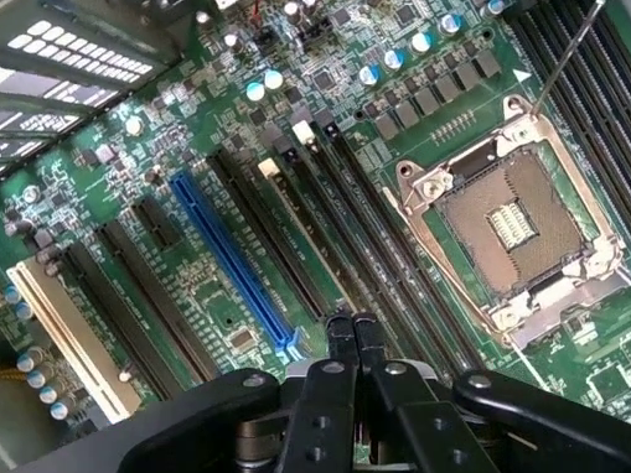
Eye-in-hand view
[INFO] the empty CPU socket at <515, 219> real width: 5 centimetres
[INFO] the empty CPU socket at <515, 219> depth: 22 centimetres
